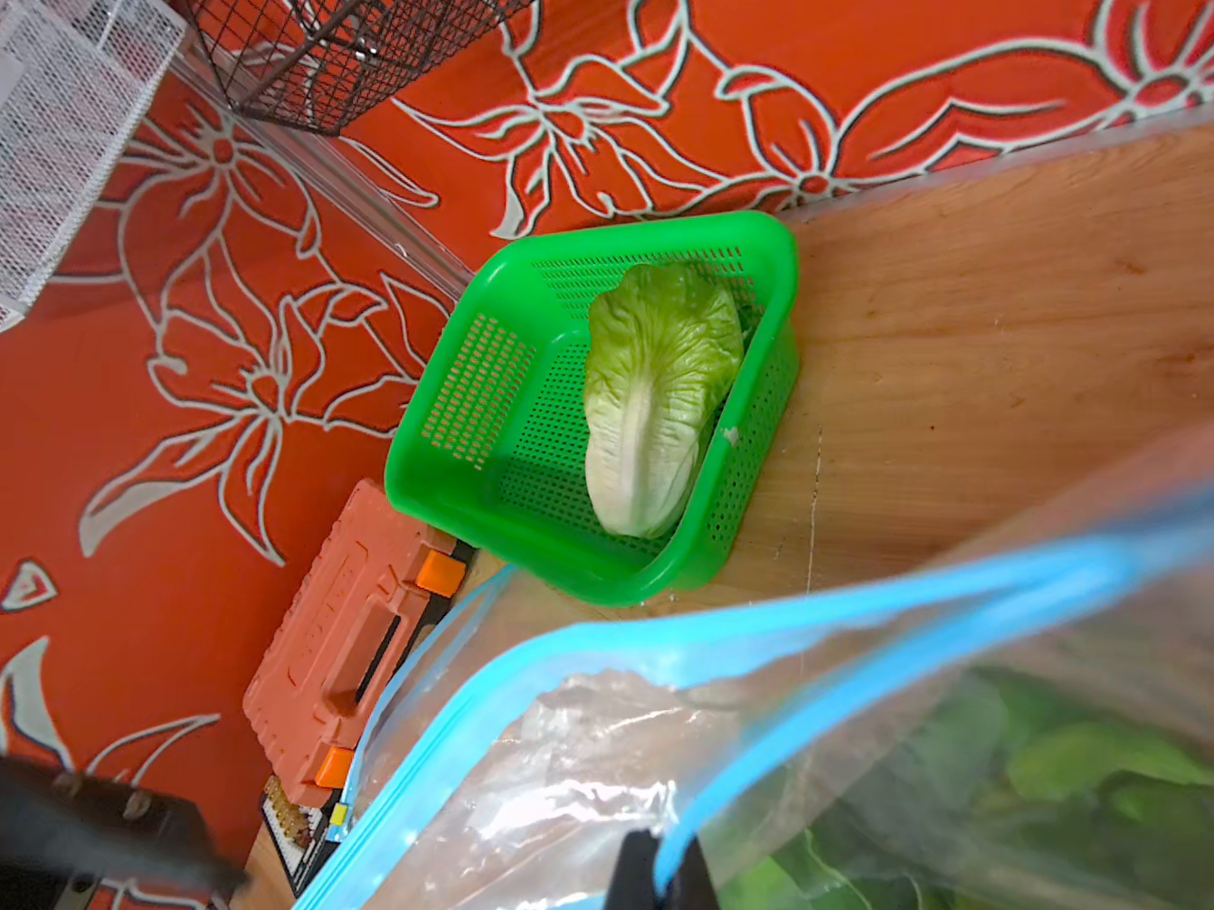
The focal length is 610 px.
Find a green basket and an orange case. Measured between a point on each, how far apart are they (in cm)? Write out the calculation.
Green basket: at (484, 467), depth ~ 63.7 cm
Orange case: at (346, 632), depth ~ 59.7 cm
Difference across the image ~ 19.9 cm
Depth difference = 63.7 - 59.7 = 4.0 cm
Distance = sqrt(difference across the image**2 + depth difference**2) = sqrt(19.9**2 + 4.0**2) = 20.3 cm
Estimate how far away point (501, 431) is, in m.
0.646
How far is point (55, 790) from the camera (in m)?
0.182
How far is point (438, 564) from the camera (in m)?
0.585
